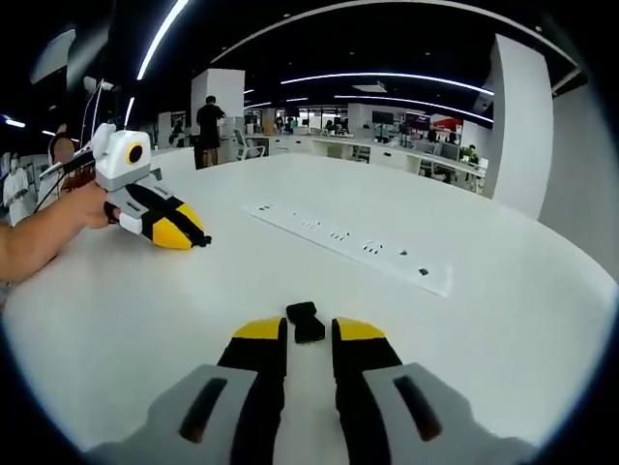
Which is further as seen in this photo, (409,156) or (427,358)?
(409,156)

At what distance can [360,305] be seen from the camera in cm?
14.1

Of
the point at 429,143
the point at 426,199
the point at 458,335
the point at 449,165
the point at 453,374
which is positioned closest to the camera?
the point at 453,374

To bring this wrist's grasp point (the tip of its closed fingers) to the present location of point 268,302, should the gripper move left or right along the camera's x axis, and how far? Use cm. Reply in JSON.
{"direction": "left", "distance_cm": 4.1}

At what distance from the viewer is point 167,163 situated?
1516mm

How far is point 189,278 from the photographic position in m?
0.157

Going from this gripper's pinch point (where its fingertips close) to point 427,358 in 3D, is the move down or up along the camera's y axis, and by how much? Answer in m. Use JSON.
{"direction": "down", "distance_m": 0.027}

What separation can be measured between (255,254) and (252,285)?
44mm

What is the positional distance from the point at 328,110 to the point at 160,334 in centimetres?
514.5

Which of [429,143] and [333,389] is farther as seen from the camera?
[429,143]

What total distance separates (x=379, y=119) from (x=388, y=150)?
254.3cm

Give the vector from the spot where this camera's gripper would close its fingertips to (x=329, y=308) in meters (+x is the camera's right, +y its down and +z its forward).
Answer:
(0.003, 0.001, 0.012)

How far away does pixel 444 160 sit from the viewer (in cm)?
177.7

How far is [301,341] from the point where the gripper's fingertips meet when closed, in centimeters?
2.5

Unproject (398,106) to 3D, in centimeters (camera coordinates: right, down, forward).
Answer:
(222.3, -308.4, 401.7)

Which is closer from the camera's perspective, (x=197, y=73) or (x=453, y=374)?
(x=453, y=374)

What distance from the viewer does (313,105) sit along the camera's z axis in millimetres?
4360

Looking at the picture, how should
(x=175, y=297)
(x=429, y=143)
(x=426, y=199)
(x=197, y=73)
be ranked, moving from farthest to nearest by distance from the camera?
(x=197, y=73), (x=429, y=143), (x=426, y=199), (x=175, y=297)

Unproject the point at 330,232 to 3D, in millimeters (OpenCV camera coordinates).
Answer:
(25, 2, 237)

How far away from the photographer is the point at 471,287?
149 mm

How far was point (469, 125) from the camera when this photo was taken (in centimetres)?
342.8

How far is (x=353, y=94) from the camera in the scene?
13.355 feet

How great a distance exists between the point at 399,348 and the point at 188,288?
0.552ft

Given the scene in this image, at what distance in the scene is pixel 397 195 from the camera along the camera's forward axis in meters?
0.384

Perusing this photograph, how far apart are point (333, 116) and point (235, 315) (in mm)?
5031

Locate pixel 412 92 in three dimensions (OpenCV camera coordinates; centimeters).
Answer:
(244.3, -326.5, 355.1)

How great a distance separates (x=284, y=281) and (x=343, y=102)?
503.4 cm
